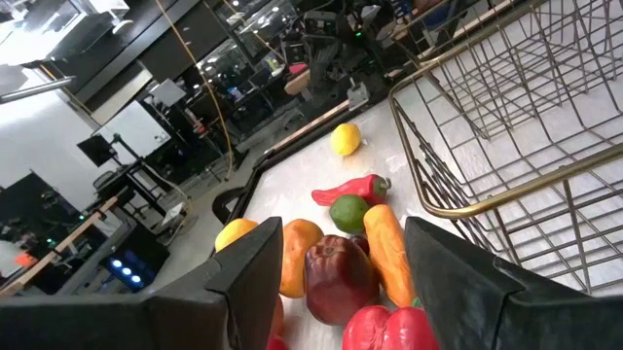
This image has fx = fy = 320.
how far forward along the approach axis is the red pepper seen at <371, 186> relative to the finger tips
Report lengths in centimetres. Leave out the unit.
26.0

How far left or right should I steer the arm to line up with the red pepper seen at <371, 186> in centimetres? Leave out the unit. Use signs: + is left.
-5.8

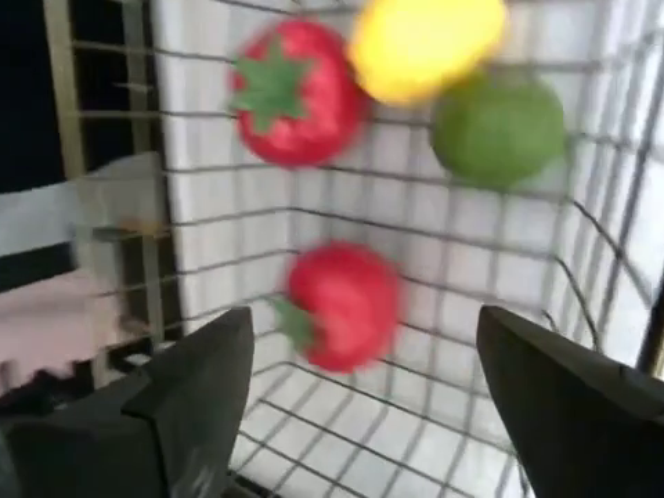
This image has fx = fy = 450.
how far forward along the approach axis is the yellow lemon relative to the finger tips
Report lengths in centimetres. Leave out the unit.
10.3

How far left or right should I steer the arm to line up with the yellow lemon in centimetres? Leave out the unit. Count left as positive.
-2.8

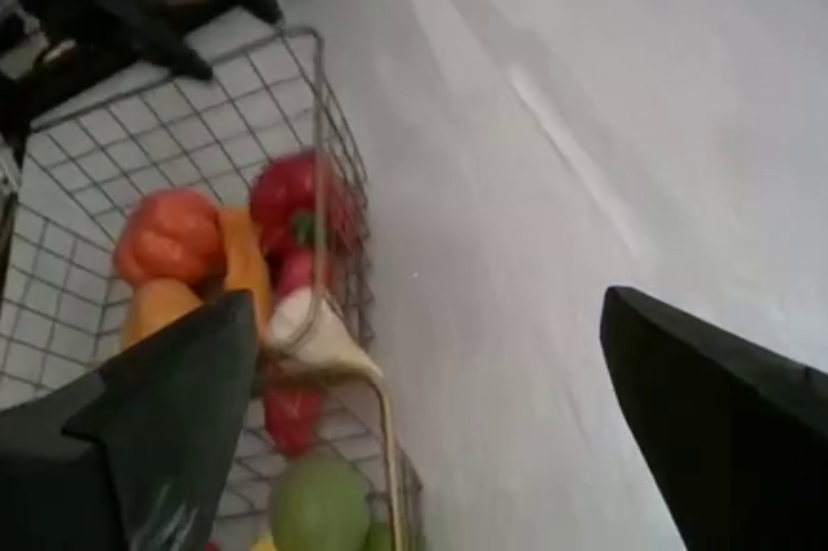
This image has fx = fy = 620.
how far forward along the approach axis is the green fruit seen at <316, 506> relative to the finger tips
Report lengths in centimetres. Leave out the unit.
11.8

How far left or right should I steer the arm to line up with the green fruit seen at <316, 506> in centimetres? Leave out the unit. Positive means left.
3.8

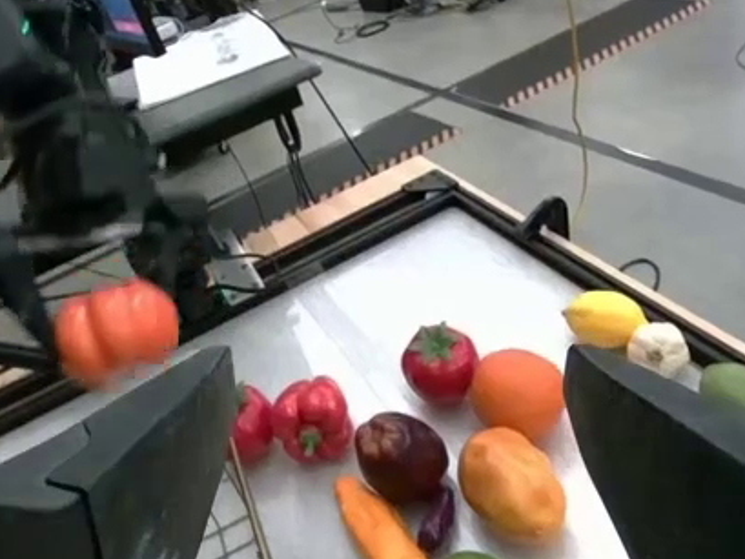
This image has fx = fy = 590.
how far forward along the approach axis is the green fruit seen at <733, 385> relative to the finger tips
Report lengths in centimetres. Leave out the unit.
29.2

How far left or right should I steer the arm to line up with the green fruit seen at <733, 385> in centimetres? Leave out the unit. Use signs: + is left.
-28.2

